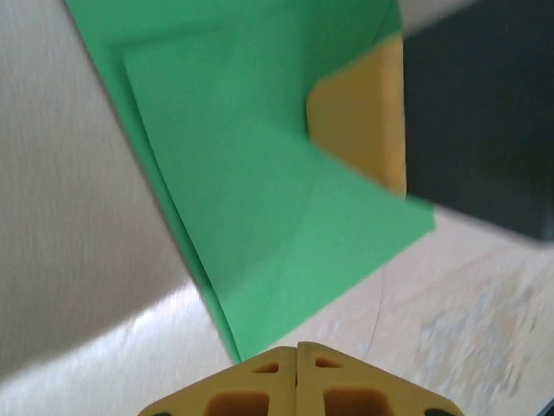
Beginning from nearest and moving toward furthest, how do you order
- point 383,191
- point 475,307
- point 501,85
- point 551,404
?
point 501,85 → point 383,191 → point 475,307 → point 551,404

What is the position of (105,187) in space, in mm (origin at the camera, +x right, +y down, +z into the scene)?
(-41, -5, 99)

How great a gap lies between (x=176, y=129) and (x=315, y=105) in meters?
0.04

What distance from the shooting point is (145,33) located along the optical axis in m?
0.10

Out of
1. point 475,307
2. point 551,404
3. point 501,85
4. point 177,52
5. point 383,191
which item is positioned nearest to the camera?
point 501,85

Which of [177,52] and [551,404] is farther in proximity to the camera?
[551,404]

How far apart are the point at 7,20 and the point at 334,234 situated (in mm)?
104

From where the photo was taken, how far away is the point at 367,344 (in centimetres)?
16.2

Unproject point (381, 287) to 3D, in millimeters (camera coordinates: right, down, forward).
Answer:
(41, 31, 159)

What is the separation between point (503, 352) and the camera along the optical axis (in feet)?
0.75

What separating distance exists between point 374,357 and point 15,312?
129 mm

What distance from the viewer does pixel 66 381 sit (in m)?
0.10

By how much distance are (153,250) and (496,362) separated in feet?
0.69

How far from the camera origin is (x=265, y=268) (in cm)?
12.8

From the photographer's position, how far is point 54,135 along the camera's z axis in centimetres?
9.1

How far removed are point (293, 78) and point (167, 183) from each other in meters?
0.05

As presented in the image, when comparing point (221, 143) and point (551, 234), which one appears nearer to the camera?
point (551, 234)

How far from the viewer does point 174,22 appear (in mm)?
99

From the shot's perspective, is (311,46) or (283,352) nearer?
(283,352)

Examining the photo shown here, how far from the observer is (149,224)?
0.348ft

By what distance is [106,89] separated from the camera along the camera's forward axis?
0.311 ft

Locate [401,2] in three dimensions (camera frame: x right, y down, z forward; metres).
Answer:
(0.042, -0.069, 0.135)

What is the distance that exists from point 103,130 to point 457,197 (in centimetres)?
8.2
